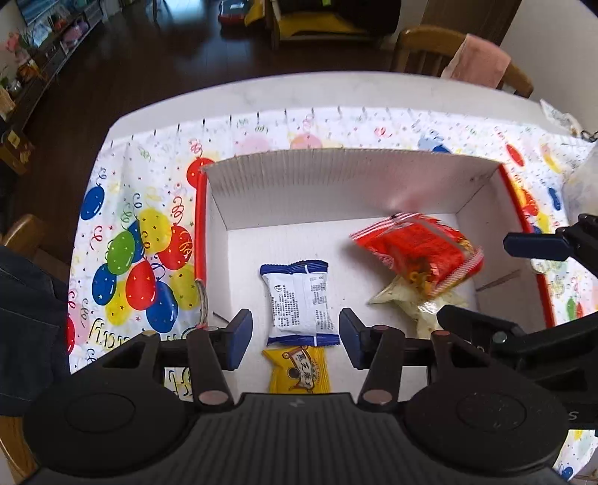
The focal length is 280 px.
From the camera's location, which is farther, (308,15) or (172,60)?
(172,60)

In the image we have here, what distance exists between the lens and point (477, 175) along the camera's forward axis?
232mm

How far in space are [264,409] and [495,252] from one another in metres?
0.280

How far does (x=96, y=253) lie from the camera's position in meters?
0.278

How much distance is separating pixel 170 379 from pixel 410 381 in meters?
0.235

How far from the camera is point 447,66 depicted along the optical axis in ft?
1.917

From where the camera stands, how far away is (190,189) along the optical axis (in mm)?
310

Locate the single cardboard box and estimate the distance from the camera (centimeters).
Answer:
[336, 187], 24.4 centimeters

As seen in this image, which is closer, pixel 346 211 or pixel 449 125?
pixel 346 211

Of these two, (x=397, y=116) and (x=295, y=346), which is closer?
(x=295, y=346)

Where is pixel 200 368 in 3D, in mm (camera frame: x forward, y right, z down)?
(72, -28, 35)

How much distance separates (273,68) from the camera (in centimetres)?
146.7

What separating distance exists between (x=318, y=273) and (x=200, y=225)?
0.124m

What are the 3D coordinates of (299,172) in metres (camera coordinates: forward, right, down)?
(0.221, 0.002, -0.061)

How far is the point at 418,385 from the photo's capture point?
0.234m

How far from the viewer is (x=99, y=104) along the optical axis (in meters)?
1.408

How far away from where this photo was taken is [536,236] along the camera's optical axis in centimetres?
13.6

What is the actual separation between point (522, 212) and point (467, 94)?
36.5 centimetres
